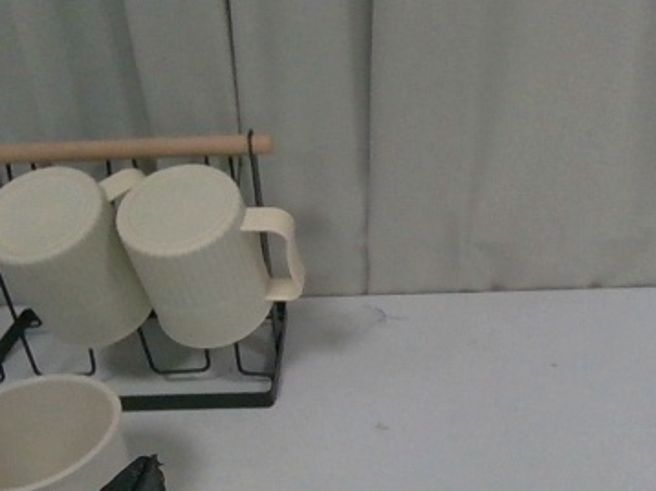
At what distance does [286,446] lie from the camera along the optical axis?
48.6 centimetres

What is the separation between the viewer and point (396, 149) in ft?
1.867

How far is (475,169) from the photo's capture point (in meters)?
0.579

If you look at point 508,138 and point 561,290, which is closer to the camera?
point 508,138

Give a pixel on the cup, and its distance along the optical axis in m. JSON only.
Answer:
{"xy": [13, 462], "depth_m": 0.417}

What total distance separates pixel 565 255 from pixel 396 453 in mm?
259

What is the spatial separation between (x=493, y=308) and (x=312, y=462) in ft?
0.784

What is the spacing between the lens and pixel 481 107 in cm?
55.0

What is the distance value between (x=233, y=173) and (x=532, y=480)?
287 mm

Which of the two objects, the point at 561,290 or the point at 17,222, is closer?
the point at 17,222

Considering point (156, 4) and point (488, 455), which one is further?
point (156, 4)

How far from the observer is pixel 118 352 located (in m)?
0.582

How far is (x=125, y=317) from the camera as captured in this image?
1.606ft

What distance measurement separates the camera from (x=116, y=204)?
46.6 cm

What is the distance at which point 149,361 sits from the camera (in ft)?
1.793

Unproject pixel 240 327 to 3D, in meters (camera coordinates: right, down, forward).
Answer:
(-0.058, 0.055, 0.489)

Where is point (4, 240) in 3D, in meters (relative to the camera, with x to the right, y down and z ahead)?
(-0.190, -0.002, 0.440)

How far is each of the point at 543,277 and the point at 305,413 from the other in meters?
0.262
